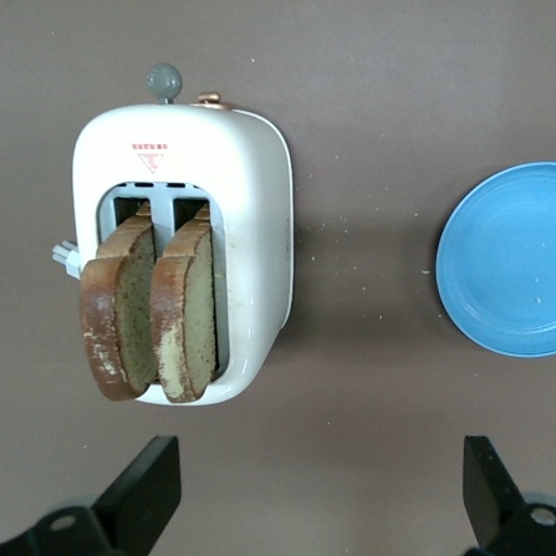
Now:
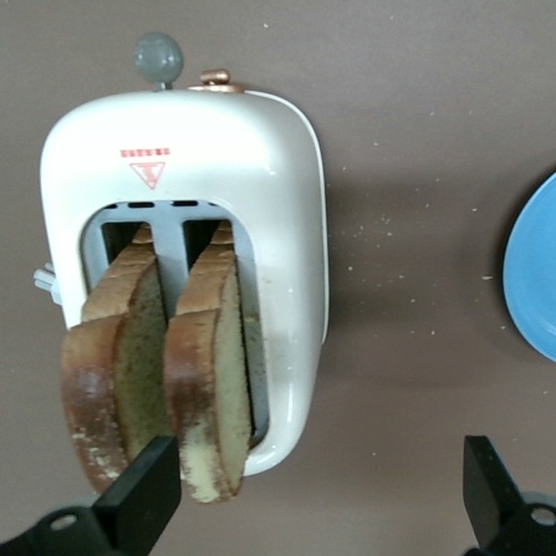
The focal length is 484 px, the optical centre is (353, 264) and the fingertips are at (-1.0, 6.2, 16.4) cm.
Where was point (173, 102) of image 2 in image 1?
[173, 112]
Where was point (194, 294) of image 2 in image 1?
[176, 245]
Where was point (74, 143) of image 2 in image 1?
[98, 137]
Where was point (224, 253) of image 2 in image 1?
[202, 223]
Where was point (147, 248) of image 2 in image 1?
[146, 218]
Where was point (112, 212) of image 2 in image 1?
[122, 189]
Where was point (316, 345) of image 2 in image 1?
[276, 309]
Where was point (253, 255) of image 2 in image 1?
[223, 226]
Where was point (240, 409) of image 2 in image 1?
[206, 341]
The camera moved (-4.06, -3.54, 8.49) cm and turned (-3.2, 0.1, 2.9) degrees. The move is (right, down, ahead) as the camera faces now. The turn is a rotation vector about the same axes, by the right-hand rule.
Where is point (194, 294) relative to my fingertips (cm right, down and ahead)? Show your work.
Same point in image 1: (176, 245)
Lens distortion: small
Corrected for the turn = (176, 245) rotated by (3.2, -0.1, -2.9) degrees = (173, 227)
Parallax in y = 227 - 294 = -67 px
Pixels from centre = 227 - 264 = -37 px
Depth = (focal length * move down - pixels from centre * move ahead) / parallax = (484 * (-3.54) - (-37) * 8.49) / (-67) = (-1713.36 - (-314.13)) / (-67) = -1399.23 / (-67) = 20.9 cm
Right of the camera = (x - centre x) * depth / focal length = (194 - 353) * 20.9 / 484 = -6.9 cm
Down from the camera = (y - centre y) * depth / focal length = (294 - 264) * 20.9 / 484 = 1.3 cm
From the fingertips = (right, down, depth) - fingertips = (-6.9, 1.3, 20.9) - (-1.0, 6.2, 16.4) = (-5.9, -4.9, 4.5) cm
Would closing now pinch that exact spot? no
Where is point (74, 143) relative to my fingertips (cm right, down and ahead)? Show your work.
Same point in image 1: (98, 137)
Lens distortion: small
Corrected for the turn = (98, 137) rotated by (3.2, -0.1, -2.9) degrees = (86, 121)
Parallax in y = 121 - 143 = -22 px
Pixels from centre = 121 - 264 = -143 px
Depth = (focal length * move down - pixels from centre * move ahead) / parallax = (484 * (-3.54) - (-143) * 8.49) / (-22) = (-1713.36 - (-1214.07)) / (-22) = -499.29 / (-22) = 22.7 cm
Right of the camera ~ -13.3 cm
Down from the camera ~ -5.7 cm
From the fingertips = (right, down, depth) - fingertips = (-13.3, -5.7, 22.7) - (-1.0, 6.2, 16.4) = (-12.3, -11.9, 6.3) cm
Would closing now pinch that exact spot? no
